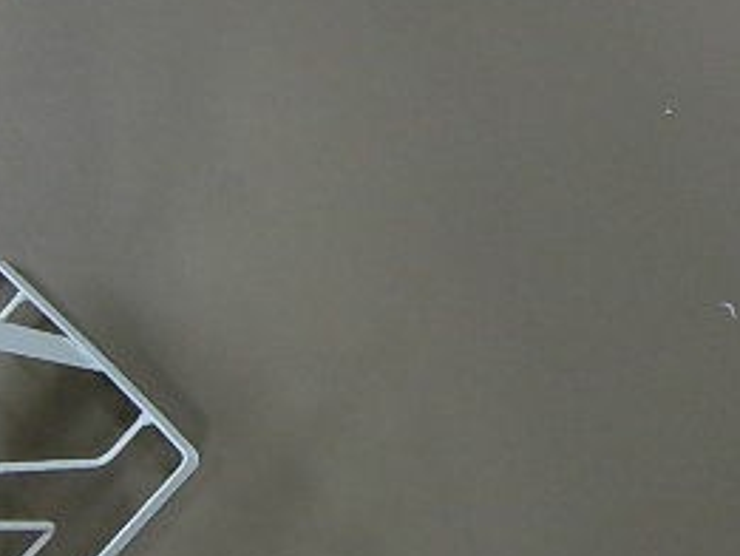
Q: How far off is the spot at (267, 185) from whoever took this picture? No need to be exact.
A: Seen from the camera, the spot at (267, 185) lies at a depth of 57 centimetres.
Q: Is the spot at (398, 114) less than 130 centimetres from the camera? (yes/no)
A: Yes
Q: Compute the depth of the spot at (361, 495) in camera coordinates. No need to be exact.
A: The camera sees the spot at (361, 495) at a depth of 54 centimetres.
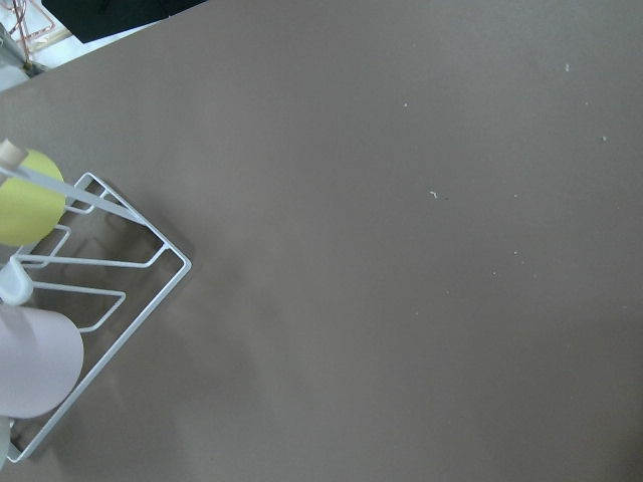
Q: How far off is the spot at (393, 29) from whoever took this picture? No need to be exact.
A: Seen from the camera, the spot at (393, 29) lies at a depth of 44 centimetres.
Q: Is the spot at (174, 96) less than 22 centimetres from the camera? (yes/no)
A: No
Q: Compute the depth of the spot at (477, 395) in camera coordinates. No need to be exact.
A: The camera sees the spot at (477, 395) at a depth of 39 centimetres.
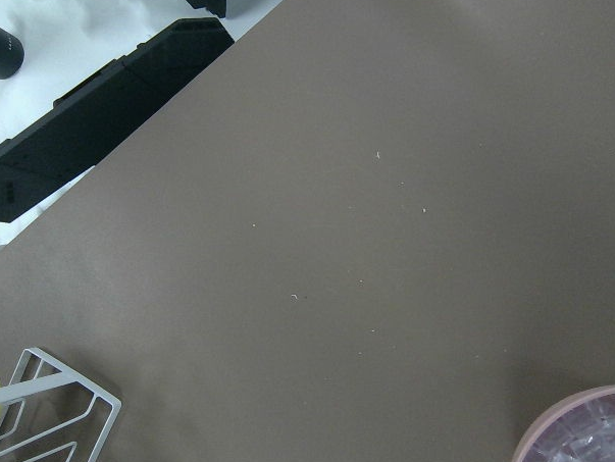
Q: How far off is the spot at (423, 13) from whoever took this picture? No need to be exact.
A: Seen from the camera, the spot at (423, 13) lies at a depth of 48 centimetres.
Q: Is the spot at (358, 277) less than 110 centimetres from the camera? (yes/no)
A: Yes
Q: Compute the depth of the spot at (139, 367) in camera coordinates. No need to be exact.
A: The camera sees the spot at (139, 367) at a depth of 51 centimetres.
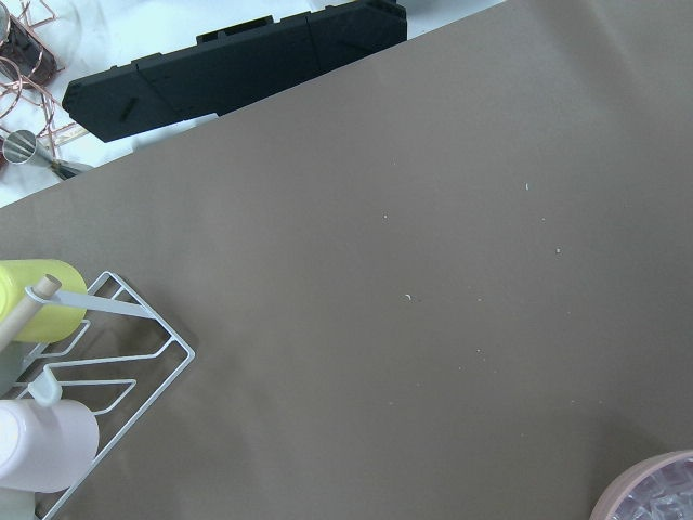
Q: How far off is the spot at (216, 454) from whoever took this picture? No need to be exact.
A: Seen from the camera, the spot at (216, 454) lies at a depth of 49 centimetres.
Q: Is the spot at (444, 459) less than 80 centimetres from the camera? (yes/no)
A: Yes
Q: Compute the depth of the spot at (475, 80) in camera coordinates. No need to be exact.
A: The camera sees the spot at (475, 80) at a depth of 54 centimetres.
